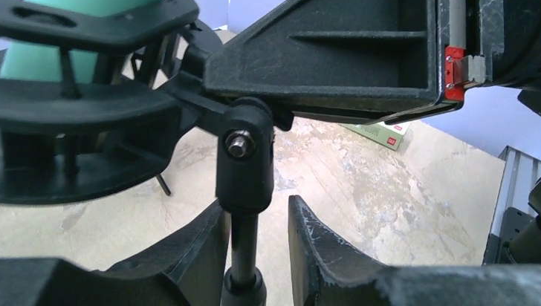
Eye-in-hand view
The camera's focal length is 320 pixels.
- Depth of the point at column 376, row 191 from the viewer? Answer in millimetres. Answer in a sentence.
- The distance between the lens and the point at column 376, row 191 is 443 millimetres.
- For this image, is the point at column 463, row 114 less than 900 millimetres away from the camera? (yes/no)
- yes
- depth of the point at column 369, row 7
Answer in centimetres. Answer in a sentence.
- The z-distance from the camera to the point at column 369, row 7 is 12.0 centimetres.
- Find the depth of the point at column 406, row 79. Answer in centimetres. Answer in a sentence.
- The estimated depth of the point at column 406, row 79 from the camera is 11.5 centimetres.
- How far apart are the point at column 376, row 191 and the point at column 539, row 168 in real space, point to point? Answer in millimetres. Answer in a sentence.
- In the real scene, the point at column 376, row 191 and the point at column 539, row 168 are separated by 351 millimetres, point to point.
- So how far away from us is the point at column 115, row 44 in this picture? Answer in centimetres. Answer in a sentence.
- Looking through the camera, the point at column 115, row 44 is about 7.9 centimetres away.
